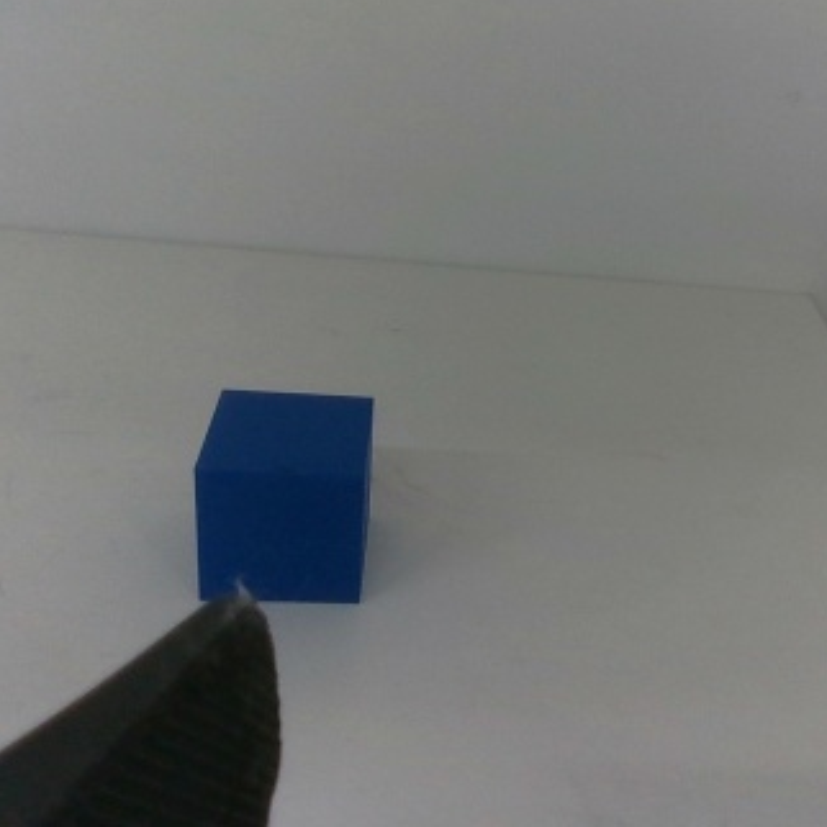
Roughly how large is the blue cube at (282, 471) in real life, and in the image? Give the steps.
Actual size ≈ 7.1 cm
Opposite edges: (276, 600), (287, 393)
Apparent size = √((287 - 276)² + (600 - 393)²) = 207 px
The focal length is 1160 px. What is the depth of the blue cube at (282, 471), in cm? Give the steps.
Distance from the camera = focal length × actual size / apparent size = 1160 × 7.1 / 207 = 39.8 cm
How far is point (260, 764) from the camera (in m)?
0.112
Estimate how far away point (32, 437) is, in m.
0.451
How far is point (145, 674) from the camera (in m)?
0.096
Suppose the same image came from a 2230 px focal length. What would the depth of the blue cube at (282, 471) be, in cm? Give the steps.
Distance from the camera = focal length × actual size / apparent size = 2230 × 7.1 / 207 = 76.5 cm
